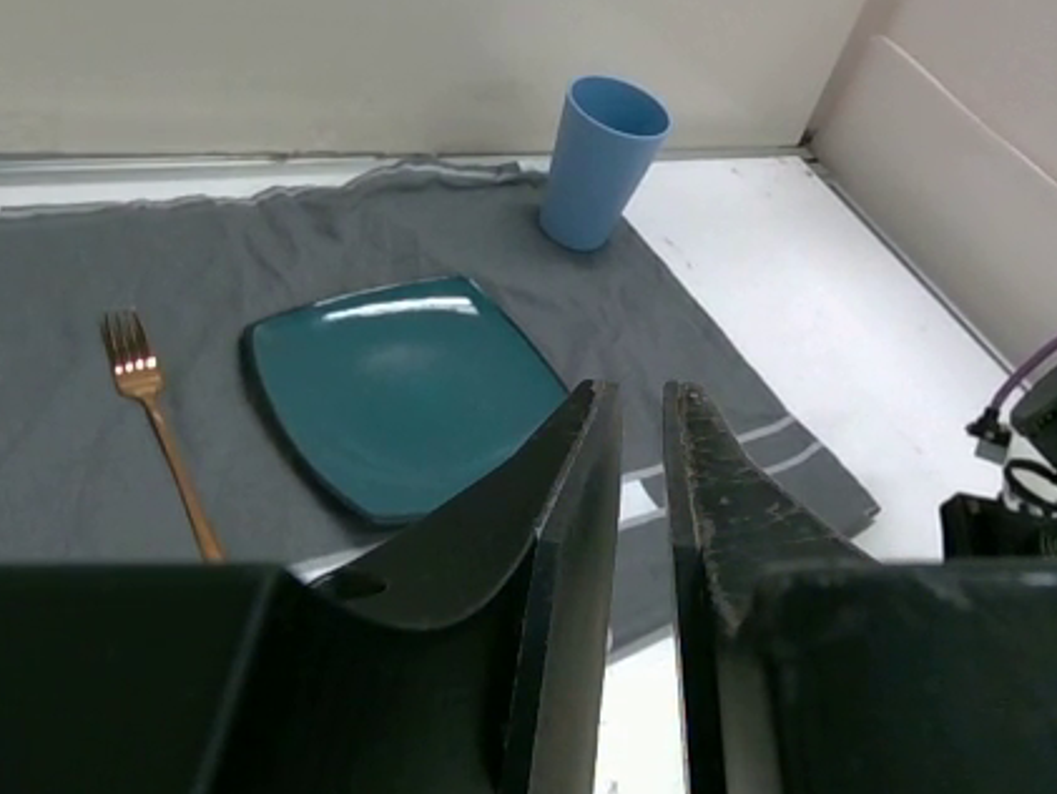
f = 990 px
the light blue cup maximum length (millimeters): 139
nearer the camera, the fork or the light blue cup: fork
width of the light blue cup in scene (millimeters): 71
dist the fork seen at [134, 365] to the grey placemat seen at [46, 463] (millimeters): 78
